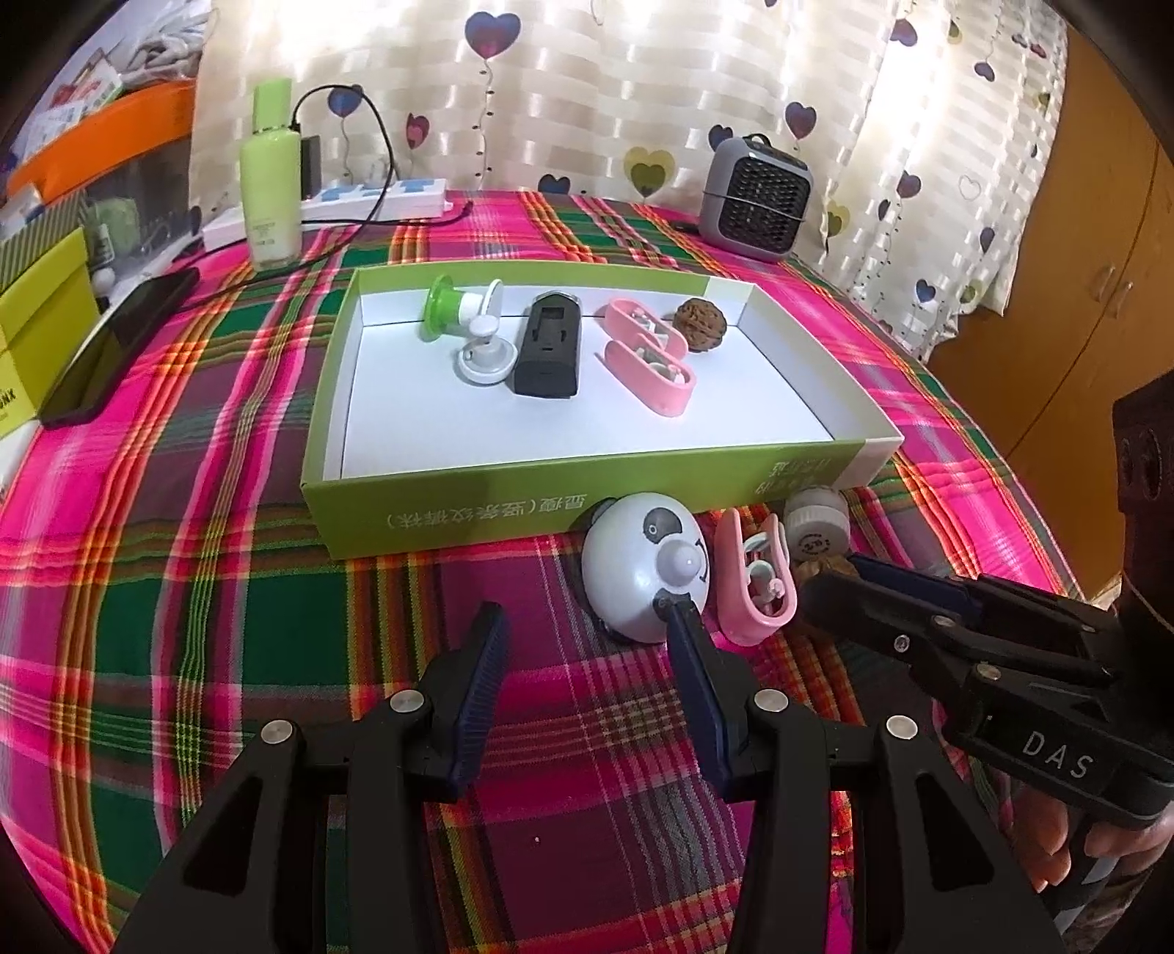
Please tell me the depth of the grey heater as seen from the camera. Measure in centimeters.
36 centimeters
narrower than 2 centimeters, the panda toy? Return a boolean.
false
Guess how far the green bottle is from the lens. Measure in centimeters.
21 centimeters
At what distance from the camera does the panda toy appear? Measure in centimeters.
12 centimeters
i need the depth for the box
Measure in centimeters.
12 centimeters
